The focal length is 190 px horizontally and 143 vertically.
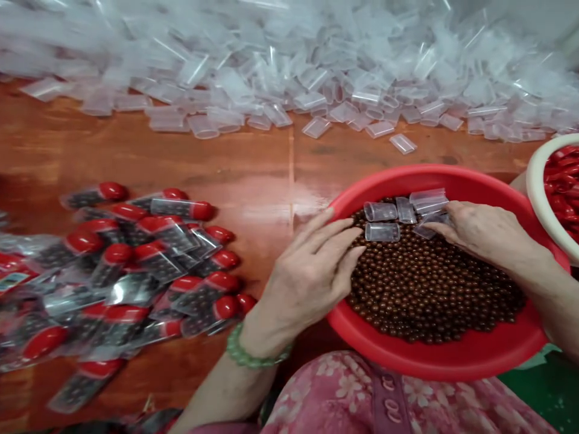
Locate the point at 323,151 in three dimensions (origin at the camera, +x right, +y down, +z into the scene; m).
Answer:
(0.065, -0.170, 0.387)

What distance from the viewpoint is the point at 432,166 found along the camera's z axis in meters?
0.212

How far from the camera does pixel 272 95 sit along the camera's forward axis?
415mm

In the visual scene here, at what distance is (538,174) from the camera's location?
16.6 cm

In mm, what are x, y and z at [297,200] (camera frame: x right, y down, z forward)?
(16, -40, 367)

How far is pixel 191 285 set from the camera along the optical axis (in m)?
0.341

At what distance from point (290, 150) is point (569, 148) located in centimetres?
49.7

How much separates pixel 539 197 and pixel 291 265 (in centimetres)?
32.9

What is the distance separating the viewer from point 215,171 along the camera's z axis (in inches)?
16.45

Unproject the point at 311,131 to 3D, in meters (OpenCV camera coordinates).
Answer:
(0.044, -0.224, 0.399)

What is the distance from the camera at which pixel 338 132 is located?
0.391 metres

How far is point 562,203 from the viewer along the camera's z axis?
7.00 inches

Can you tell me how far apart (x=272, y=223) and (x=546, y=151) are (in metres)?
0.462

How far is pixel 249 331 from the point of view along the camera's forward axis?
7.74 inches

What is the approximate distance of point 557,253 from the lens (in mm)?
144

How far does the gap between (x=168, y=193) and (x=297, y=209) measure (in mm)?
197

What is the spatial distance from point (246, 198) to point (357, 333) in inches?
12.51

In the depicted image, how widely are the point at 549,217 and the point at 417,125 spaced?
1.154ft
